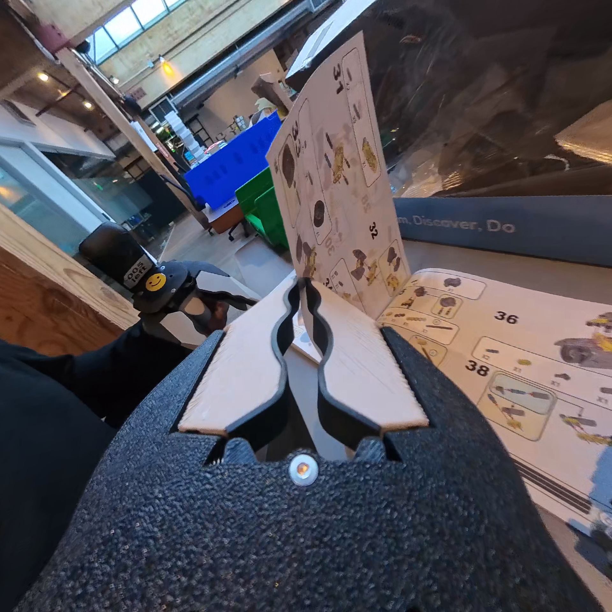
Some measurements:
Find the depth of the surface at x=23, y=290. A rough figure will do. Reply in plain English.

In this image, the depth of the surface at x=23, y=290 is roughly 56 centimeters.

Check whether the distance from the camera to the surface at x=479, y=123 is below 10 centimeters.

nope

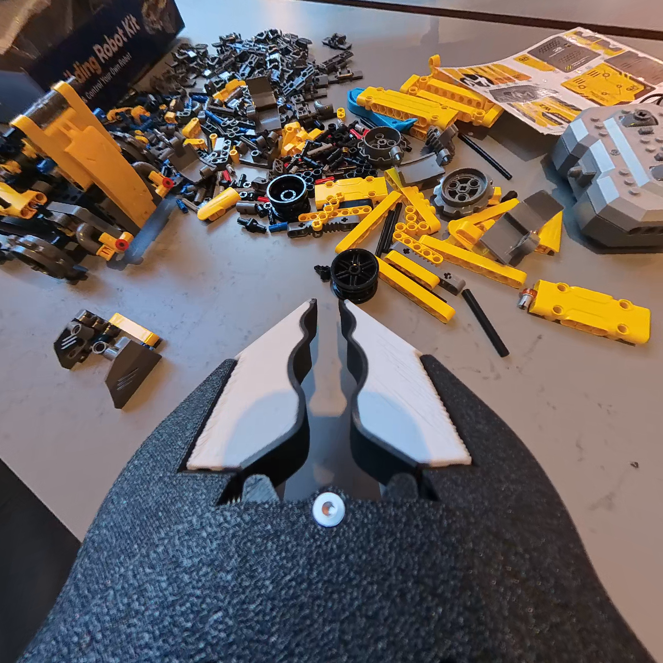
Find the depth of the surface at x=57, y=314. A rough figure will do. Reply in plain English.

In this image, the depth of the surface at x=57, y=314 is roughly 21 centimeters.

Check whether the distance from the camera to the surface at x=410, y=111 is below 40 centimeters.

yep

